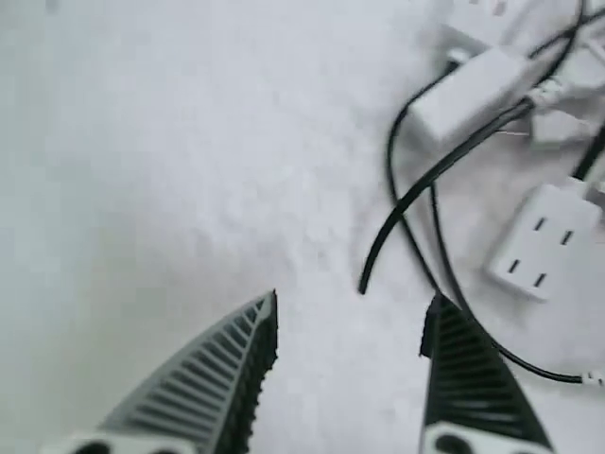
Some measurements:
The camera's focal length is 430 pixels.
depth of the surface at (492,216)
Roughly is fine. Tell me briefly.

Around 19 centimetres.

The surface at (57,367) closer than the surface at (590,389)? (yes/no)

no

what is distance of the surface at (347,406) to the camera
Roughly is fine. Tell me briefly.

About 22 centimetres from the camera.

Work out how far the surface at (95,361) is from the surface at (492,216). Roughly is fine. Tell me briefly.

Somewhere around 23 centimetres.

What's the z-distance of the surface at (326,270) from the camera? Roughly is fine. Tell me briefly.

Roughly 22 centimetres from the viewpoint.

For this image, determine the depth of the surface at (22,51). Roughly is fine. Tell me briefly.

24 centimetres from the camera.

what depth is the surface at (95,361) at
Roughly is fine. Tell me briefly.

That's 25 centimetres.

